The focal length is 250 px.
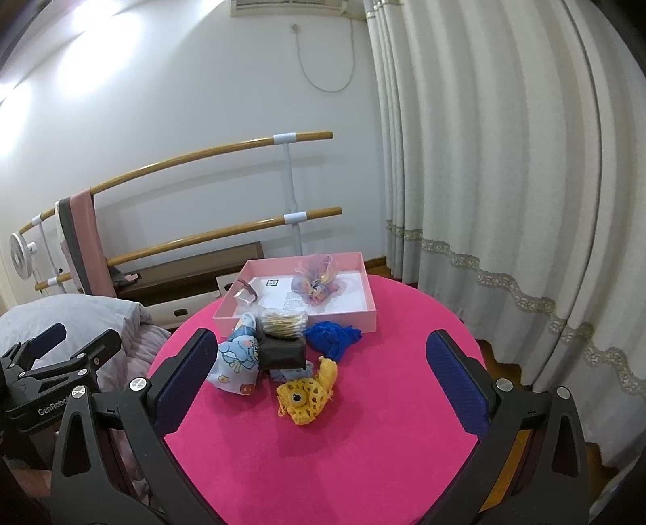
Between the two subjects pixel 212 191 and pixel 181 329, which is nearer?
pixel 181 329

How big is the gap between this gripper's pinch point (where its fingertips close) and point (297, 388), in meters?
0.206

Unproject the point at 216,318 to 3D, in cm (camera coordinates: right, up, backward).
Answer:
(-18.7, -9.7, -41.3)

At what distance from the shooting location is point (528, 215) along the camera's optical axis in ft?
2.450

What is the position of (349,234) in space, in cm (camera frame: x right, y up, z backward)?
(21.8, 22.3, -191.2)

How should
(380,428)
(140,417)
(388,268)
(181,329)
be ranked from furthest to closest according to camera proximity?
(388,268) → (181,329) → (380,428) → (140,417)

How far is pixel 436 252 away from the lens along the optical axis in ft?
4.577

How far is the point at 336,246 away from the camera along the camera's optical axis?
1.917 metres

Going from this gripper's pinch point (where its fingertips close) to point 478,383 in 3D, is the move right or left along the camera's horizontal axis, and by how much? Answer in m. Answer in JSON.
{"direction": "right", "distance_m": 0.054}

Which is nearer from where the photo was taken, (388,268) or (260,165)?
(260,165)

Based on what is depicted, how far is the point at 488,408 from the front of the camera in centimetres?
5.8

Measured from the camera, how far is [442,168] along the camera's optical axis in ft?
3.922

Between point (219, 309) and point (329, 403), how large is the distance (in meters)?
0.272

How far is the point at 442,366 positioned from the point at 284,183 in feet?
5.401

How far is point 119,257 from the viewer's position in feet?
3.955

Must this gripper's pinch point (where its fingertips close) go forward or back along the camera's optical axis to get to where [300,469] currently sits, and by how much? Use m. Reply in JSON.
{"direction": "forward", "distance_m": 0.080}

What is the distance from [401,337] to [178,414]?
1.253 feet

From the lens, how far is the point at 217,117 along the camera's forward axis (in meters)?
1.277

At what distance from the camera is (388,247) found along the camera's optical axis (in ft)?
6.272

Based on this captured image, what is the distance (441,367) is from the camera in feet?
0.305

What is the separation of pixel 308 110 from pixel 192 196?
955mm

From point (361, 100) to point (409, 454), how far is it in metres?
1.899

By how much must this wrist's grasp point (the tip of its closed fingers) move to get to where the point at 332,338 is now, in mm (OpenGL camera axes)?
(17, -73, -227)

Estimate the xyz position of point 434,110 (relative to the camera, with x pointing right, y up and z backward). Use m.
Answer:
(0.617, 0.832, -1.063)

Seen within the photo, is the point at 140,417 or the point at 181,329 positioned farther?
the point at 181,329

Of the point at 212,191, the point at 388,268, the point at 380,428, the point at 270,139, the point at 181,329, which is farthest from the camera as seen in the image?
the point at 388,268

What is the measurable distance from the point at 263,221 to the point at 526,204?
134.8cm
